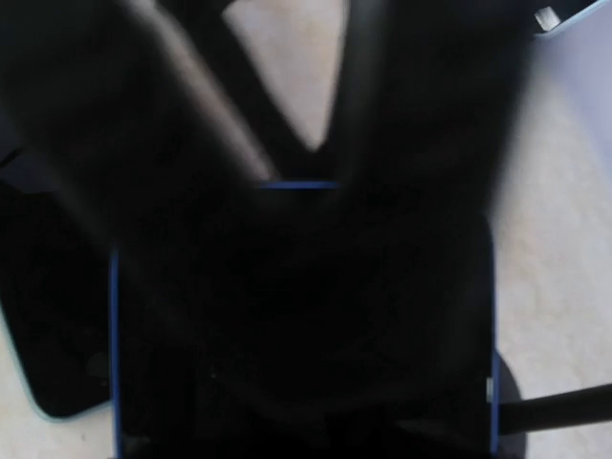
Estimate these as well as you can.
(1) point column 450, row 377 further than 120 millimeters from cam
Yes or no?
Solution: No
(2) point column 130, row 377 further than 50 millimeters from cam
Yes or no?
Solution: Yes
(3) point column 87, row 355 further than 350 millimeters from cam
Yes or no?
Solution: No
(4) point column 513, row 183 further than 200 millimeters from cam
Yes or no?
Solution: Yes
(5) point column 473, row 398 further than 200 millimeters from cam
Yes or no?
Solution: No
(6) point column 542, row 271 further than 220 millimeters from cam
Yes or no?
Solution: Yes
